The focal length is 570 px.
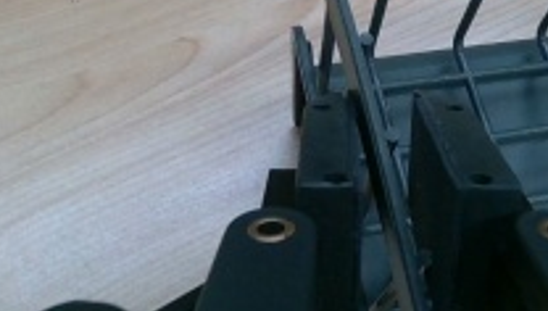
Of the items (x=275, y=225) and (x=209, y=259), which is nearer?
(x=275, y=225)

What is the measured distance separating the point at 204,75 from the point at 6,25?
77mm

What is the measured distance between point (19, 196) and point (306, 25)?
11.7cm

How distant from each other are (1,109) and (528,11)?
8.02 inches

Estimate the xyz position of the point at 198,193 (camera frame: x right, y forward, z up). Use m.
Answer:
(-0.024, 0.193, -0.012)

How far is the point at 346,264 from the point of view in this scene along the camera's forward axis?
7.9cm

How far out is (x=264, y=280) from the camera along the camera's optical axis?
0.064 m

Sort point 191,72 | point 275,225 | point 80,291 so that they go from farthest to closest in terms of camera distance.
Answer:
1. point 191,72
2. point 80,291
3. point 275,225

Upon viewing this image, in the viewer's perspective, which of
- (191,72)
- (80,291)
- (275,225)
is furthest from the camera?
(191,72)

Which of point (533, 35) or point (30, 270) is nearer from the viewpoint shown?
point (30, 270)

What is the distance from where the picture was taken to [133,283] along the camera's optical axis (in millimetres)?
182

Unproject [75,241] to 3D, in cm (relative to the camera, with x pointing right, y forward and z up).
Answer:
(-6.2, 18.7, -2.6)

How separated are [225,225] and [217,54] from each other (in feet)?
0.214

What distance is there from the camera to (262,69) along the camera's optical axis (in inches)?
8.32

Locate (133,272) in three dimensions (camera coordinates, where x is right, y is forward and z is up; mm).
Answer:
(-43, 183, -36)

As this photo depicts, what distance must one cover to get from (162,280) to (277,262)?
0.124 metres

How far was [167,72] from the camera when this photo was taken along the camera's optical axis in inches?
8.29

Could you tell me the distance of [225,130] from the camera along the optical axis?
202 mm

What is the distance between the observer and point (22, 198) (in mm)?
192

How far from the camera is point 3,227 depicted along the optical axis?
0.617 ft

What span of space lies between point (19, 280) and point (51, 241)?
0.014m

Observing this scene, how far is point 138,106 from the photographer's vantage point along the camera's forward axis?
0.672 ft

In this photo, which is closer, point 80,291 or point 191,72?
point 80,291
